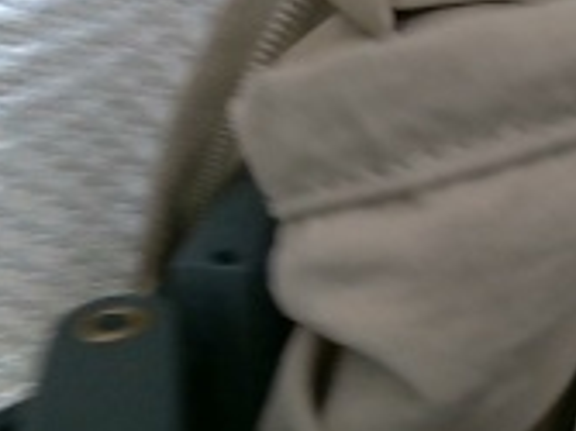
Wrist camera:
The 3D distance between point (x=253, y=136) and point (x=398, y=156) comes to 16 millimeters.
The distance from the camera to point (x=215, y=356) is 85 millimeters.
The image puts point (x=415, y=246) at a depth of 75 millimeters.
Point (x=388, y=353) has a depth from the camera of 76 millimeters.
